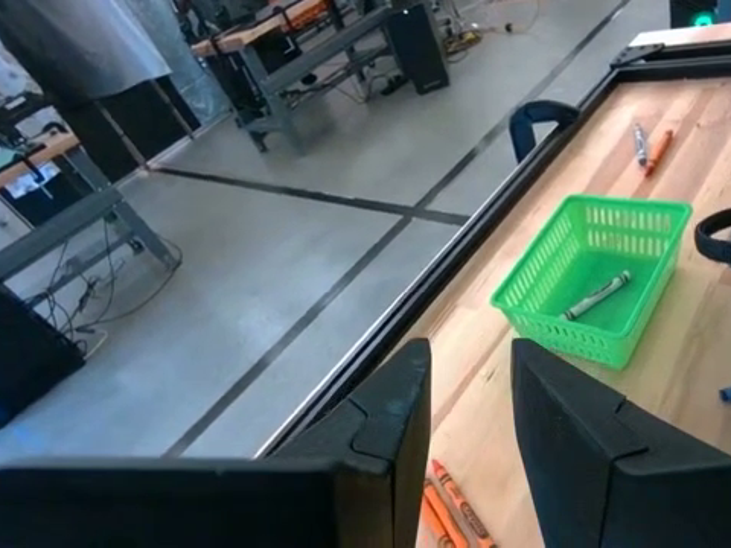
The axial distance from the jaws to the grey crayon at x=597, y=294 is 30.1 centimetres.
The camera is separated from the green basket at x=552, y=289 by 45.4 centimetres.
For alignment with the green basket at x=552, y=289, the direction of travel is right.
I need to move sideways to line up with the grey crayon at x=597, y=294, and the move is 13.3 centimetres to the right.
